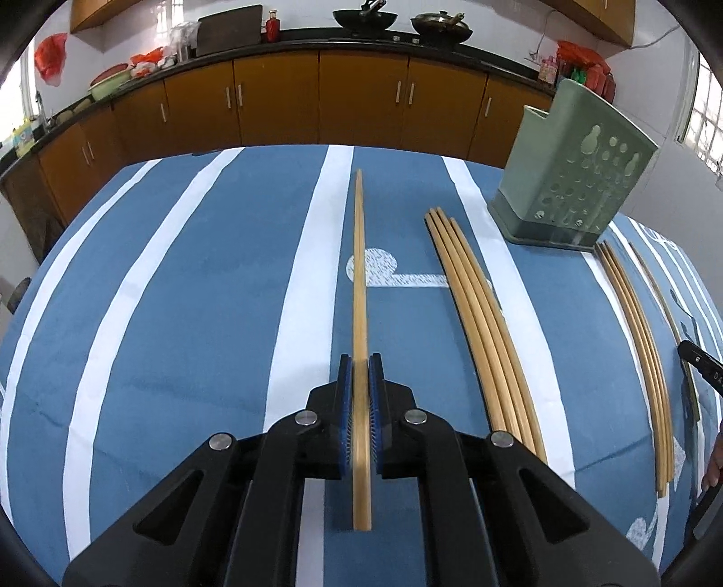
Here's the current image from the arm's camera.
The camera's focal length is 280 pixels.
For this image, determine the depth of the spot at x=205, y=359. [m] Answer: Around 0.127 m.
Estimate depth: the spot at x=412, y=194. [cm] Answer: That's 23.6 cm.
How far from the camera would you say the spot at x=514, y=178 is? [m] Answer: Maybe 0.192 m.
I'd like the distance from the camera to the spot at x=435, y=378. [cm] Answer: About 13.2 cm from the camera.
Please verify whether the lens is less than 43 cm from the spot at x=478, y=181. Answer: Yes.
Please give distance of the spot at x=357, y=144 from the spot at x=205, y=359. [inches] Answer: I'd say 52.1 in.
